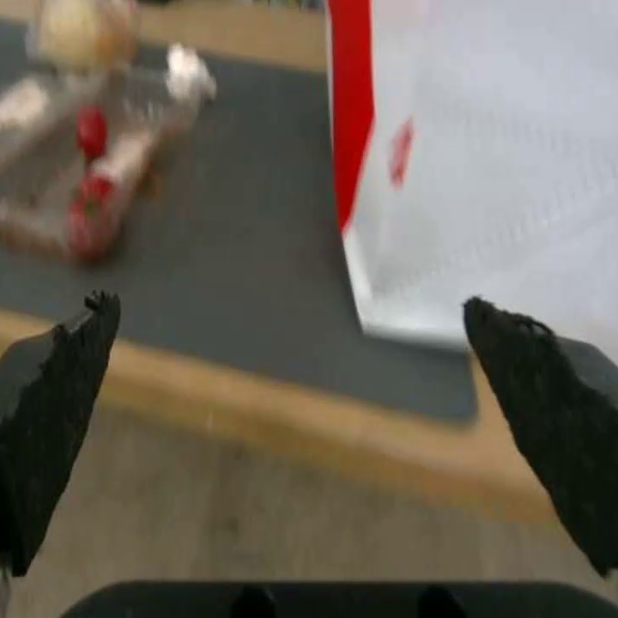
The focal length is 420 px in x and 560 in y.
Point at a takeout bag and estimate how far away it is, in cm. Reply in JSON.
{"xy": [499, 125], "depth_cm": 17.9}
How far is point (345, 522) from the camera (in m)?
0.917
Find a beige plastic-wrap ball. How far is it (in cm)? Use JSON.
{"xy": [81, 35], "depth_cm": 41.8}
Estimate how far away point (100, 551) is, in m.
0.832
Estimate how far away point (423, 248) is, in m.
0.213
